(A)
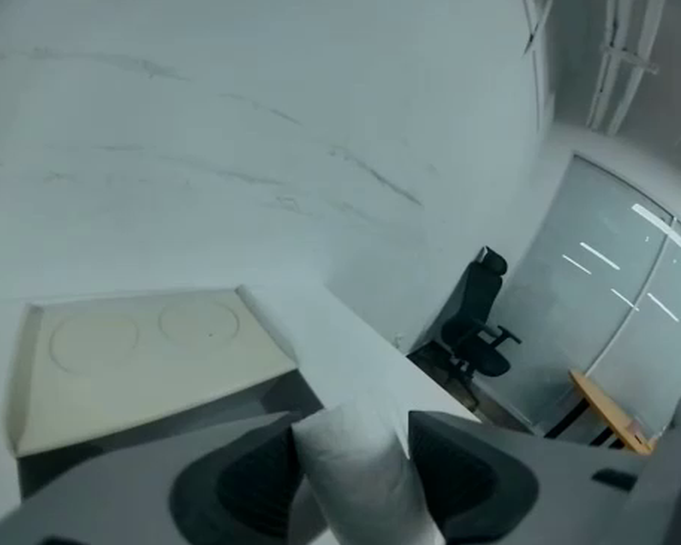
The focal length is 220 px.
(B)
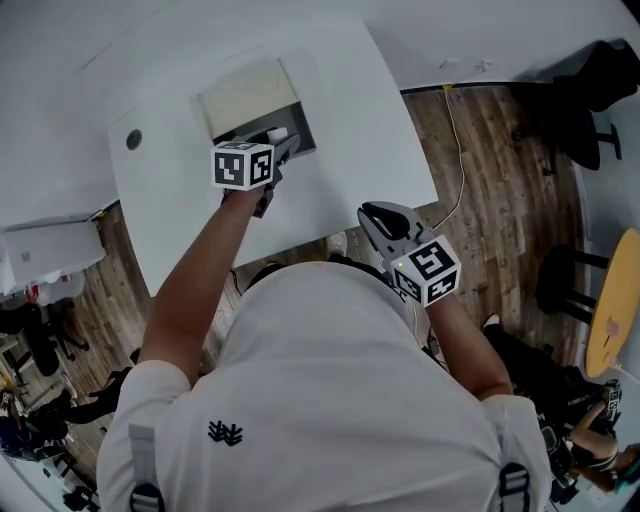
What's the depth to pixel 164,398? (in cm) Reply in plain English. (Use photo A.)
Approximately 11.8 cm.

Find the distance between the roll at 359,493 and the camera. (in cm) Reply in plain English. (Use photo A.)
Its depth is about 6.1 cm.

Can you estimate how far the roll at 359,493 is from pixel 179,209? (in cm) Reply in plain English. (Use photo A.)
My estimate is 34.7 cm.

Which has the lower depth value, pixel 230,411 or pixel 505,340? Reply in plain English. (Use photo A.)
It's pixel 230,411.

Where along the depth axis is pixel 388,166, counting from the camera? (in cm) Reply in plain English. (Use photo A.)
48.3 cm, roughly.

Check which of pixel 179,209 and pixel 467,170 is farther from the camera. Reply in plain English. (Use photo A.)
Pixel 467,170 lies farther out.

